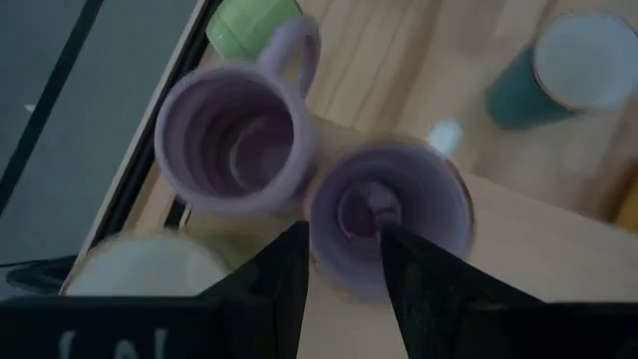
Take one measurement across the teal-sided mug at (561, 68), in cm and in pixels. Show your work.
Actual size ≈ 8.5 cm
Opposite edges: (551, 25), (572, 116)
Size in pixels = √((572 - 551)² + (116 - 25)²) = 93 px
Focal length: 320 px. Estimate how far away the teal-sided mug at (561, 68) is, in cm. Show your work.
Depth = focal length · actual size / size in pixels = 320 · 8.5 / 93 = 29.2 cm
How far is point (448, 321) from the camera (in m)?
0.07
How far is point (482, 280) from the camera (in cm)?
6.6
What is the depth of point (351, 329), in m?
0.28
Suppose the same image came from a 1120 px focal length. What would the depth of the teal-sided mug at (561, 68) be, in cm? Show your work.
Depth = focal length · actual size / size in pixels = 1120 · 8.5 / 93 = 102.4 cm
